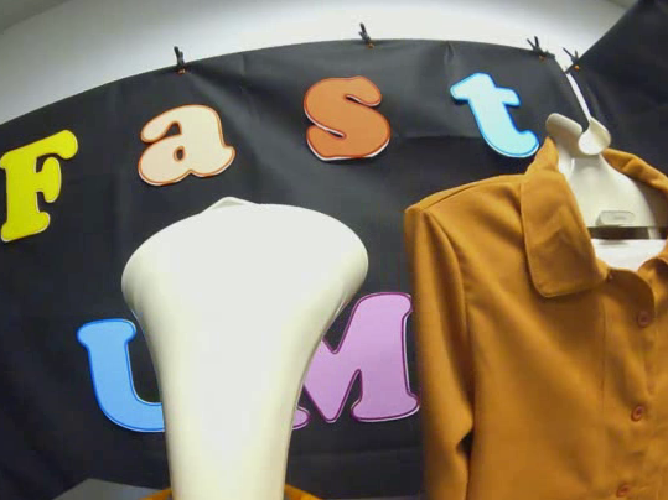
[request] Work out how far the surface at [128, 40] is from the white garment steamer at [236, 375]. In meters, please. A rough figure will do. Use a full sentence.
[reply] The straight-line distance between the surface at [128, 40] and the white garment steamer at [236, 375] is 1.33m.
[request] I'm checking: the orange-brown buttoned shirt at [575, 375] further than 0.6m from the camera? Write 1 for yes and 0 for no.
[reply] 0
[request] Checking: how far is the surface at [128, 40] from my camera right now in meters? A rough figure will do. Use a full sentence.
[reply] Relative to the camera, the surface at [128, 40] sits at a depth of 0.99m.
